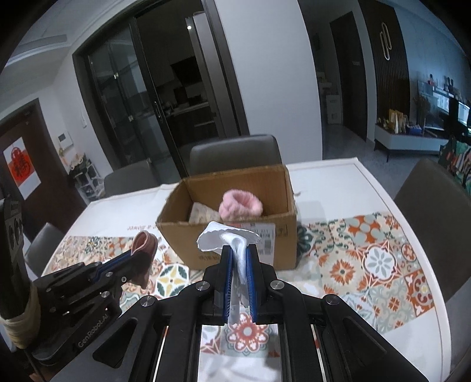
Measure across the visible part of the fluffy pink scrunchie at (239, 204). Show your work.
True size: about 8.7 cm
Opposite edges: (219, 205), (261, 203)
Apparent size = sqrt((261 - 219)^2 + (205 - 203)^2) = 42 px
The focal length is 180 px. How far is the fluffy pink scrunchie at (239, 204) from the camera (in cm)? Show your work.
Distance from the camera = focal length * true size / apparent size = 180 * 8.7 / 42 = 37.3 cm
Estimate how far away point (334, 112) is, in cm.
278.6
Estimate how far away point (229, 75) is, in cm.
108.9
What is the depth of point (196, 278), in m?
0.361
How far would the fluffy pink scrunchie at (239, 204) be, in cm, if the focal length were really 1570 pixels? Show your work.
Distance from the camera = focal length * true size / apparent size = 1570 * 8.7 / 42 = 325.2 cm
